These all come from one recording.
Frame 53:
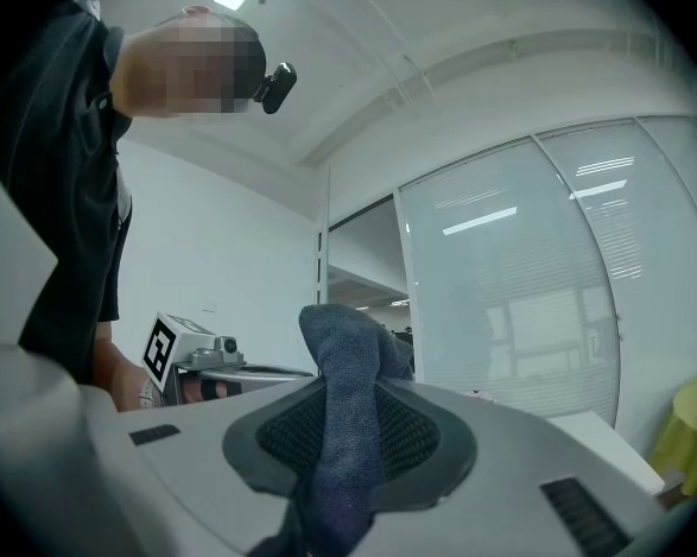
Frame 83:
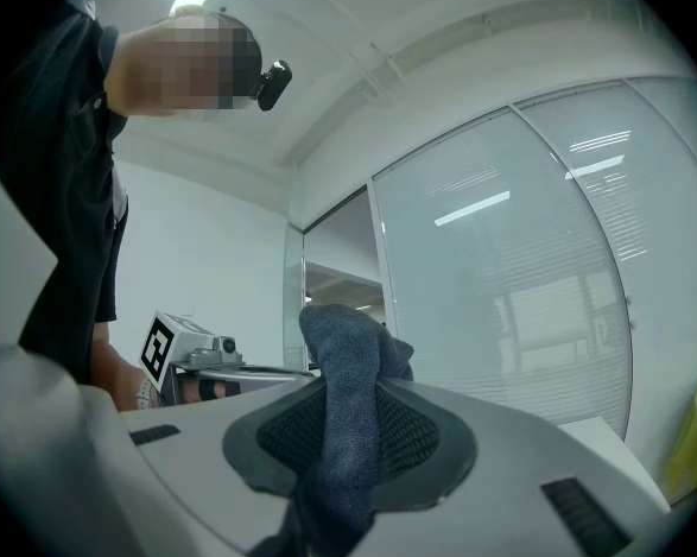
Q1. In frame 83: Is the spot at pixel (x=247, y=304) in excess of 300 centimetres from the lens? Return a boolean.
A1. False

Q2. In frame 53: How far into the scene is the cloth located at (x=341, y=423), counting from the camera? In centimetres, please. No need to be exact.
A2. Around 8 centimetres.

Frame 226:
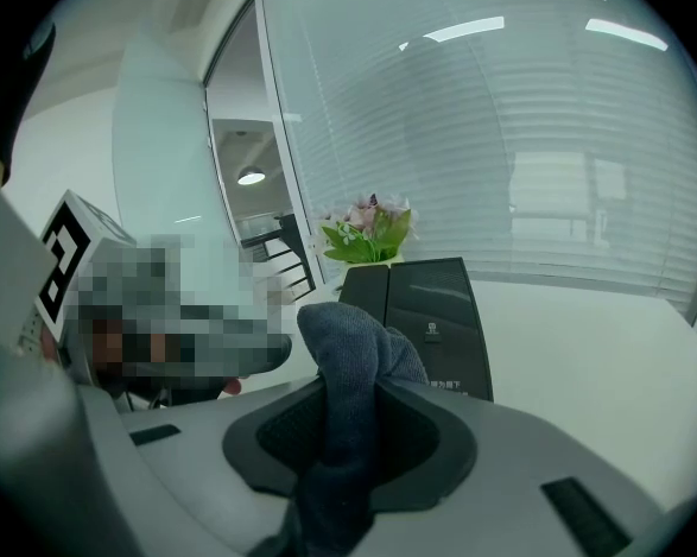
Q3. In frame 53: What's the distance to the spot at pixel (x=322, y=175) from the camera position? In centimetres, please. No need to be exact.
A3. Around 207 centimetres.

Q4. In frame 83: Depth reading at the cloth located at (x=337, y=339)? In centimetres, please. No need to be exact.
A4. Around 10 centimetres.

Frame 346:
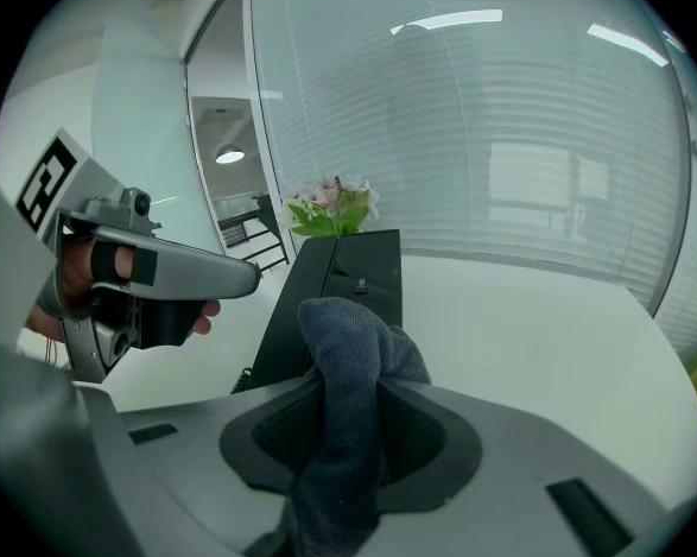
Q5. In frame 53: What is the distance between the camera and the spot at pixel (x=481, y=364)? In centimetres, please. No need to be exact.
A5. Around 74 centimetres.

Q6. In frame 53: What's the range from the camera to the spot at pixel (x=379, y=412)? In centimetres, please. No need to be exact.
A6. Around 8 centimetres.

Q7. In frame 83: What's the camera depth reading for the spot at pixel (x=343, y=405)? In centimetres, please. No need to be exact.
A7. Around 8 centimetres.

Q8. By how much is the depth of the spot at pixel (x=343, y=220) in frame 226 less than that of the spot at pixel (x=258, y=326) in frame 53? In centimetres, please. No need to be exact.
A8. 91 centimetres.

